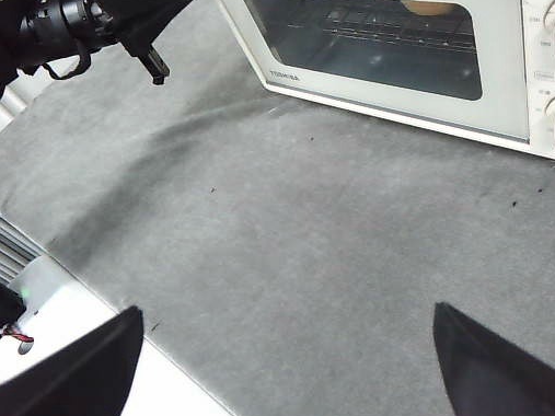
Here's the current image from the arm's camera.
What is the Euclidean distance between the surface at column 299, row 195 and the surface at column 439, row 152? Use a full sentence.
The distance of the surface at column 299, row 195 from the surface at column 439, row 152 is about 5.4 in.
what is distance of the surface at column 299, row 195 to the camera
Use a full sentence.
Measured from the camera, the surface at column 299, row 195 is 19.2 in away.
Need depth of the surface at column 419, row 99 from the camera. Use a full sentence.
Relative to the camera, the surface at column 419, row 99 sits at a depth of 16.7 in.
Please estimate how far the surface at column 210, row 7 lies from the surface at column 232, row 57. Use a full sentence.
As the crow flies, the surface at column 210, row 7 to the surface at column 232, row 57 is 6.6 in.
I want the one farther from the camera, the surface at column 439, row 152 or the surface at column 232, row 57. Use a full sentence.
Comparing the surface at column 439, row 152 with the surface at column 232, row 57, the object at greater depth is the surface at column 232, row 57.
